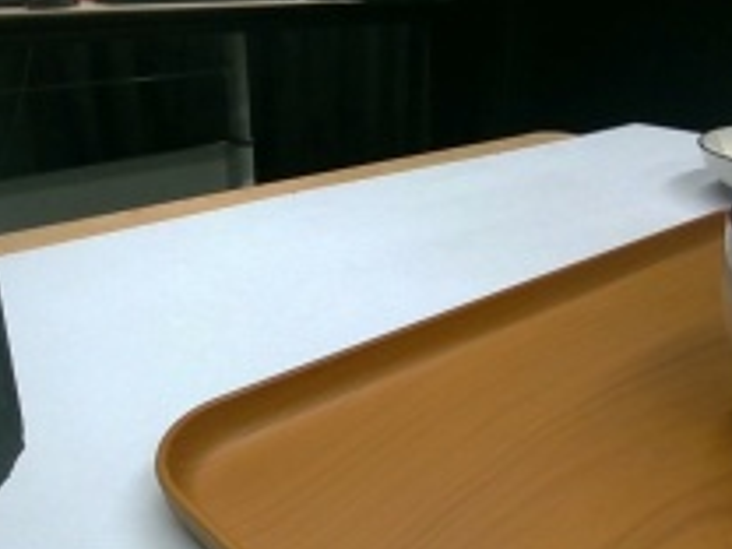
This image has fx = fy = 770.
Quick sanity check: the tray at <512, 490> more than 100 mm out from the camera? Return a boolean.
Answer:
true
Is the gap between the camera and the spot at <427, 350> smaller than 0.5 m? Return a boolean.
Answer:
true
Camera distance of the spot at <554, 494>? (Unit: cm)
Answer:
20.7 cm
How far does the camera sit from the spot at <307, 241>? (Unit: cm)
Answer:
41.6 cm
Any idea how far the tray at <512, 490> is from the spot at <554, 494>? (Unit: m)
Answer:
0.011 m
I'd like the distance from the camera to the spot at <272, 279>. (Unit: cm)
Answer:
36.3 cm
